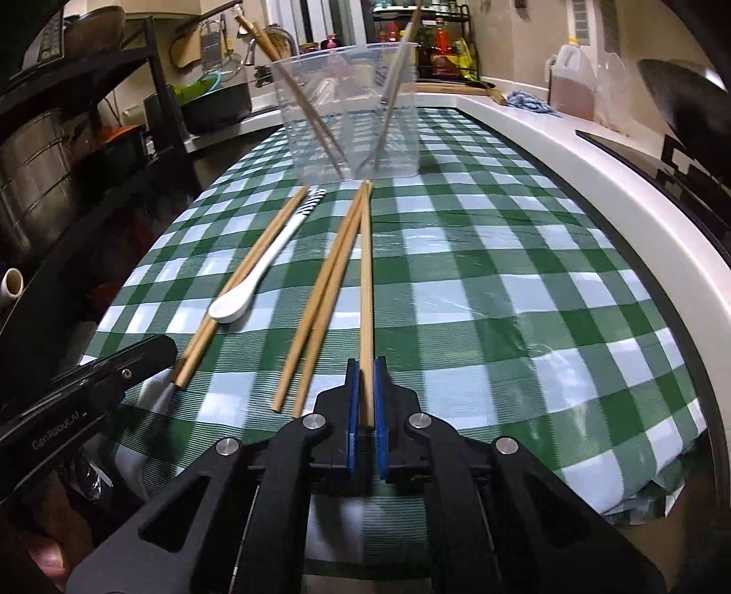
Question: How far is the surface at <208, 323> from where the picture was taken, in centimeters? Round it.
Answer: 16

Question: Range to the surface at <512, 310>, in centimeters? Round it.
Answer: 15

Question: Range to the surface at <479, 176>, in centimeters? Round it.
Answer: 28

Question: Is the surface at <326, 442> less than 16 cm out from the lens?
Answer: Yes

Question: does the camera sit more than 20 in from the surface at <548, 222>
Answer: No

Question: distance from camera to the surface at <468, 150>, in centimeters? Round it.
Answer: 34

